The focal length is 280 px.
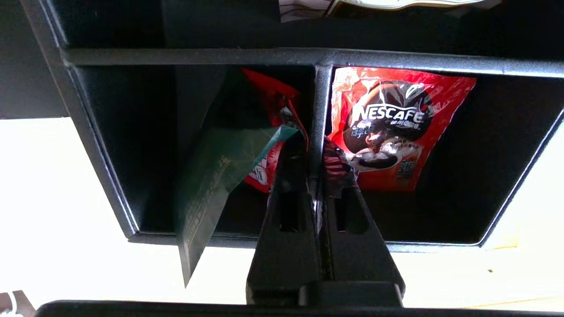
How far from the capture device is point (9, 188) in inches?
7.44

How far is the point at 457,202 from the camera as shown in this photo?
17.4cm

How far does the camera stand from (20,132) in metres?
0.167

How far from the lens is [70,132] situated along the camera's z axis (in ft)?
0.565

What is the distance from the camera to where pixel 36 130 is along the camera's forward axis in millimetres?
167

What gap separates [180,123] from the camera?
0.192m

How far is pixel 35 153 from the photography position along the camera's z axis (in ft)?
0.576

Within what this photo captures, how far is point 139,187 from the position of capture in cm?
15.6

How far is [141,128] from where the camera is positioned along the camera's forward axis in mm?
154
